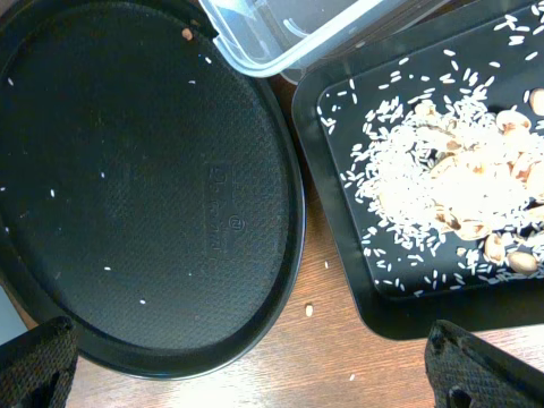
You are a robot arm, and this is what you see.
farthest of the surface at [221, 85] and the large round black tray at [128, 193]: The large round black tray at [128, 193]
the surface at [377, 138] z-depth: 26 cm
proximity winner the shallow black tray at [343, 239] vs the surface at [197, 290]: The shallow black tray at [343, 239]
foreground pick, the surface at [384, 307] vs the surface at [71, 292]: The surface at [384, 307]
